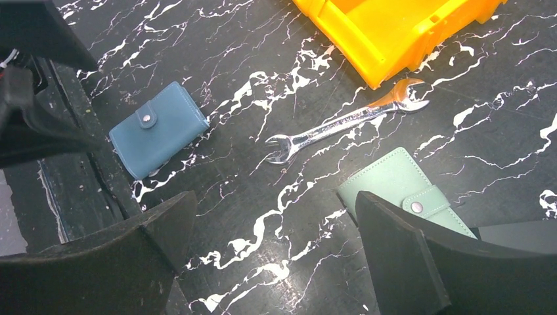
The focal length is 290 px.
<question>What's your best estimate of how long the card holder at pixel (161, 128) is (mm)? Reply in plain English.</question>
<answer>The length of the card holder at pixel (161, 128) is about 106 millimeters.</answer>
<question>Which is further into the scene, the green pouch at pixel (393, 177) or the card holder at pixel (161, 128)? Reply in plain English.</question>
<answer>Checking the green pouch at pixel (393, 177) against the card holder at pixel (161, 128), the farther from the camera turns out to be the card holder.</answer>
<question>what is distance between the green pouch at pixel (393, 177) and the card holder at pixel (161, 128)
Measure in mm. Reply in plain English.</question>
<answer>The card holder at pixel (161, 128) lies at a distance from the green pouch at pixel (393, 177) of about 255 millimeters.</answer>
